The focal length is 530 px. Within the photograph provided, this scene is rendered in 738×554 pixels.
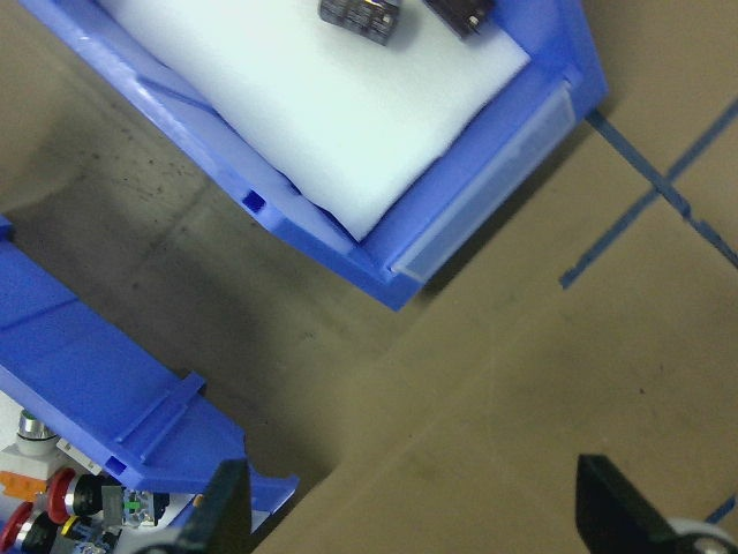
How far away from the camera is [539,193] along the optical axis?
0.400m

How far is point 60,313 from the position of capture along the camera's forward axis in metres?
0.375

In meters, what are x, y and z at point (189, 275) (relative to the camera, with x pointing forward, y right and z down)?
(0.414, -0.143, -0.001)

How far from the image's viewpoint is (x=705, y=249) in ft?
1.332

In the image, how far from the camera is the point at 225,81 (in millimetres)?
366

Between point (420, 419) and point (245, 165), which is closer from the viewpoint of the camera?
point (245, 165)

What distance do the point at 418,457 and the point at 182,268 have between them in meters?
0.242

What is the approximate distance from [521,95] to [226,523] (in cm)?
31.2

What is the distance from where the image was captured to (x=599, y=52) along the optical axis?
383 mm

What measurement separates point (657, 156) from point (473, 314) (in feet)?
0.589

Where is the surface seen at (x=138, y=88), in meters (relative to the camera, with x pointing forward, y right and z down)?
(0.252, -0.111, -0.089)

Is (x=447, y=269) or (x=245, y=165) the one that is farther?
(x=447, y=269)

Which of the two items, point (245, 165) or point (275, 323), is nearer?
point (245, 165)

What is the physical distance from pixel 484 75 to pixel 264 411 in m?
0.303

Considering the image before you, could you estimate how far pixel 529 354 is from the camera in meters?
0.422

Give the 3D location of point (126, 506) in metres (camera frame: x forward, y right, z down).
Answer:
(0.387, -0.180, 0.167)

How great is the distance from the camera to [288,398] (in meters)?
0.430

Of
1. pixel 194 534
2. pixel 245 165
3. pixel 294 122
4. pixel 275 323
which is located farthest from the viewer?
pixel 275 323

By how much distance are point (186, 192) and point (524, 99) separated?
25.1 centimetres

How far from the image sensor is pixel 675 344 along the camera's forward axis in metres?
0.419

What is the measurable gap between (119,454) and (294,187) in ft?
0.646

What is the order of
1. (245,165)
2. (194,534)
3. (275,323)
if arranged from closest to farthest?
1. (194,534)
2. (245,165)
3. (275,323)

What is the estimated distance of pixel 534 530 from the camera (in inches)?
17.61
